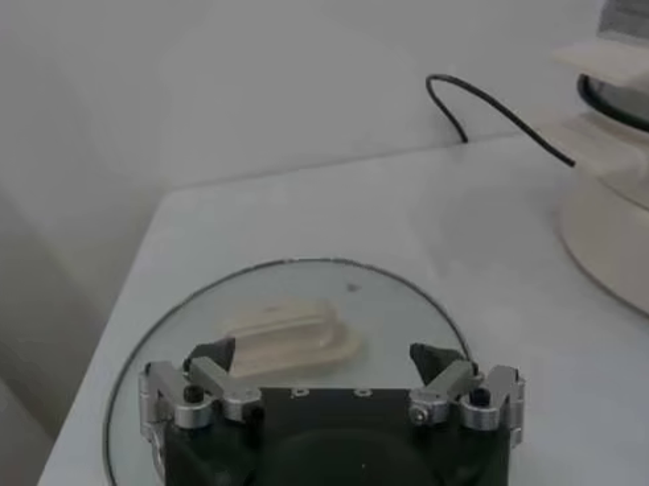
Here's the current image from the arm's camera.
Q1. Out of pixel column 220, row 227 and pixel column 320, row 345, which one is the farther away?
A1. pixel column 220, row 227

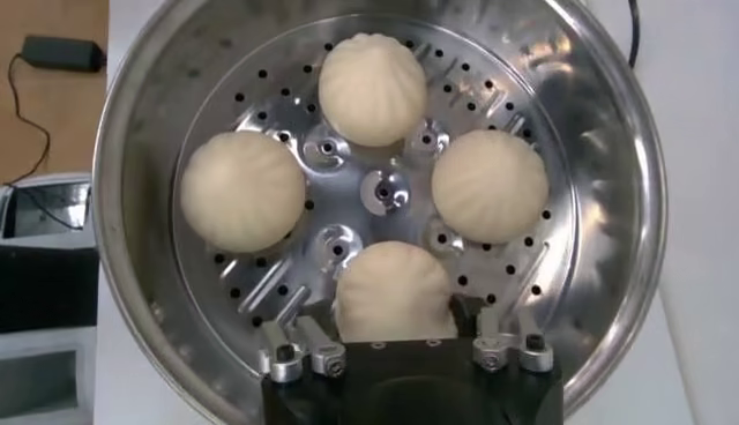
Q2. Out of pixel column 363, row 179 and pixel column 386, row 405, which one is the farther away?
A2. pixel column 363, row 179

